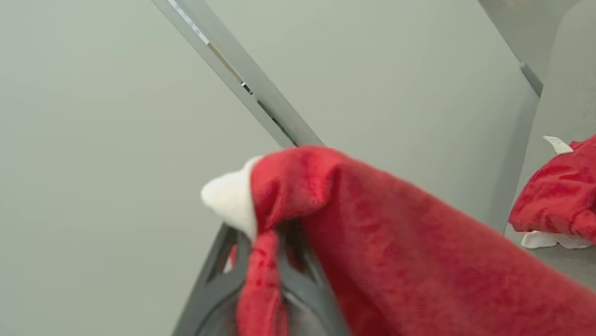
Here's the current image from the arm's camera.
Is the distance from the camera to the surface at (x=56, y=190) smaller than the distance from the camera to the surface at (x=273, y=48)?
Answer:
Yes.
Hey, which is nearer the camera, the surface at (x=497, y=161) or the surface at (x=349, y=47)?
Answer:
surface at (x=349, y=47)
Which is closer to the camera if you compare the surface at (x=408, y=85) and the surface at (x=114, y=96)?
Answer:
surface at (x=114, y=96)
